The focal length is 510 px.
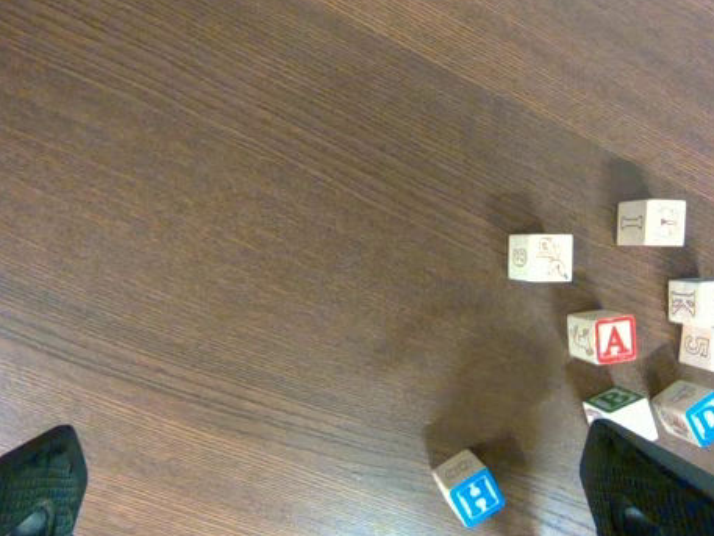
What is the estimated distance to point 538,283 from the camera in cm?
36.3

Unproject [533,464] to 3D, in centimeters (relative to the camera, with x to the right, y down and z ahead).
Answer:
(12.7, 14.2, 36.8)

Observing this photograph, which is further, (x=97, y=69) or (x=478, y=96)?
(x=478, y=96)

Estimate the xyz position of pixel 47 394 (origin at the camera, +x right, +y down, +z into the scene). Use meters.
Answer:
(-0.191, 0.078, 0.303)

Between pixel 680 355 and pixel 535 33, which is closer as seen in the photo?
pixel 535 33

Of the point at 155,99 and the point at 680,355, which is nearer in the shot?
the point at 155,99

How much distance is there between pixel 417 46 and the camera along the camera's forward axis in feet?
1.12

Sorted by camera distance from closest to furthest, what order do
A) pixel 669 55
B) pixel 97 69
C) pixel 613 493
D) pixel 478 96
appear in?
pixel 613 493
pixel 97 69
pixel 478 96
pixel 669 55

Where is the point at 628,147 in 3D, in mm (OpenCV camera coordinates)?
(196, -87, 373)

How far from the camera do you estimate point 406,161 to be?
0.34 metres

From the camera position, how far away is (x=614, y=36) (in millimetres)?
367

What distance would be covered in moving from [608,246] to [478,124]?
0.427 feet

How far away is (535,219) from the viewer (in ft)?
1.18

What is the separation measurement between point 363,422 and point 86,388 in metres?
0.18

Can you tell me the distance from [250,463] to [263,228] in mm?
154

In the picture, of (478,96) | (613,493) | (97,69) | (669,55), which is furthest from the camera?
(669,55)

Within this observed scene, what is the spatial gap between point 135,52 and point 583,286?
1.112 ft

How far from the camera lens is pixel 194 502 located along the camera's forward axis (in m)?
0.32

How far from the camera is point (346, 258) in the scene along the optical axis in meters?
0.34

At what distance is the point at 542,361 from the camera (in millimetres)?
366

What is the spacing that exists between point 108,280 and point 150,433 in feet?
0.33

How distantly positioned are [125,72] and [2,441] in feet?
0.78

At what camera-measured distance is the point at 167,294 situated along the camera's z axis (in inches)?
12.40
